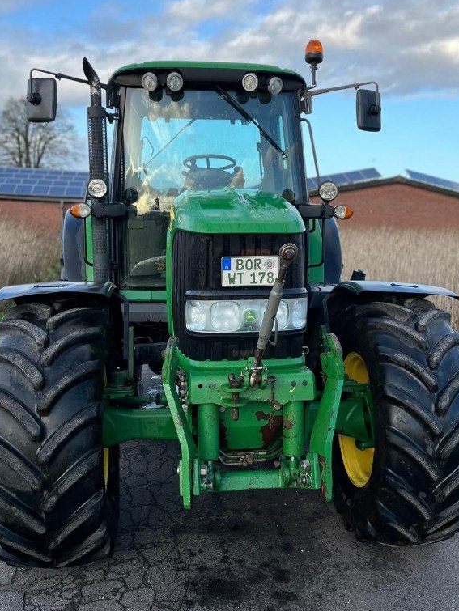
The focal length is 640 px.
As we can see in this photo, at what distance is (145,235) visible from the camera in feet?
13.1

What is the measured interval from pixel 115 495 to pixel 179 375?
838 mm

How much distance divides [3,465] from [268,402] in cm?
114

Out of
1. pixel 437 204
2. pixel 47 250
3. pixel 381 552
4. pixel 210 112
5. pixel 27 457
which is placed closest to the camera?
pixel 27 457

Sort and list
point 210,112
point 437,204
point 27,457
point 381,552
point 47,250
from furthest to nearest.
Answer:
1. point 437,204
2. point 47,250
3. point 210,112
4. point 381,552
5. point 27,457

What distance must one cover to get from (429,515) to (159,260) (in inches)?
84.2

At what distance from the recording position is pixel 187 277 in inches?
113

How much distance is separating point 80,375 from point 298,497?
1758 millimetres

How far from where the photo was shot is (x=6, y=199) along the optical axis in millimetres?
26819

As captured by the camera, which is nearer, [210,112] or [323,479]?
[323,479]

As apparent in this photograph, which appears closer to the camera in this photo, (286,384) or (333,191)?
(286,384)

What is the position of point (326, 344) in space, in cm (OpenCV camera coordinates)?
(48, 19, 309)

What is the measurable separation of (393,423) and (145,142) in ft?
7.47

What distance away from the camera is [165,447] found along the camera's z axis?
15.6ft

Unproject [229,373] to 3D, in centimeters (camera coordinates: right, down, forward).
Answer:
(0, 29, 274)

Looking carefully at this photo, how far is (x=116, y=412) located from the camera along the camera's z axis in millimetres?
3060

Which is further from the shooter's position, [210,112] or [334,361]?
[210,112]

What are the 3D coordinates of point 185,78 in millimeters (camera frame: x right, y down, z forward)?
(-259, -1350, 3785)

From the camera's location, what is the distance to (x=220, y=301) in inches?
109

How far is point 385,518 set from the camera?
2845 mm

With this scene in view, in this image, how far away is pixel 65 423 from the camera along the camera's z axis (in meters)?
2.68

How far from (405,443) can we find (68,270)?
3.48m

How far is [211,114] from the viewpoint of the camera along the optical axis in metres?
3.88
